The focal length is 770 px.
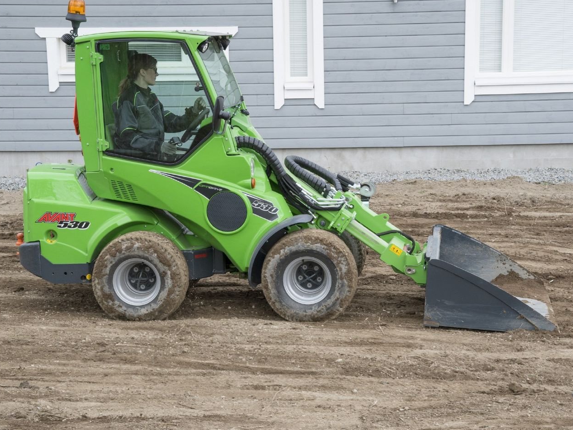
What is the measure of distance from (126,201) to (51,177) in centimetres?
69

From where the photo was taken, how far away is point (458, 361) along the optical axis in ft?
18.1

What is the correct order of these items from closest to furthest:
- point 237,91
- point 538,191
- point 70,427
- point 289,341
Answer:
point 70,427, point 289,341, point 237,91, point 538,191

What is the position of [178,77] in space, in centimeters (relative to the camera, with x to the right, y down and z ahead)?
(-87, -110, 619)

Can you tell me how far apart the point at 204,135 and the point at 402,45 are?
758 centimetres

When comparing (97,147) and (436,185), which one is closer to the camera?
(97,147)

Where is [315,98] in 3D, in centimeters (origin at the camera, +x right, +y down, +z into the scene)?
(49, -198, 1310)

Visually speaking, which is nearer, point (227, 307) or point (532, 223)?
point (227, 307)

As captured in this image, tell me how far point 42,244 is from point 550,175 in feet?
30.3

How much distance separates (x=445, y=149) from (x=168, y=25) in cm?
515

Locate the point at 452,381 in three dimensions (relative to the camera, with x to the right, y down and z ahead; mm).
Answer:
(1123, 1127, 5222)

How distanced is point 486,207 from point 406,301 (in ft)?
13.9

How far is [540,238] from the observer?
9302mm

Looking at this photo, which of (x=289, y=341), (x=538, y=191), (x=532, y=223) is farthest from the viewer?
(x=538, y=191)

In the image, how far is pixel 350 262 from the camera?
6175 mm

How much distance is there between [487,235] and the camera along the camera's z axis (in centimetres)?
939

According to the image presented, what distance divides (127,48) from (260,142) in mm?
1329

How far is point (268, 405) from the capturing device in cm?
487

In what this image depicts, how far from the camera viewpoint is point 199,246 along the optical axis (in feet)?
21.6

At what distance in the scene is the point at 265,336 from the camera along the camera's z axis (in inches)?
235

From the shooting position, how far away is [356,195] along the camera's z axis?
6957 millimetres

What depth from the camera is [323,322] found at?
250 inches

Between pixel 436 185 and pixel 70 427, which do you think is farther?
pixel 436 185
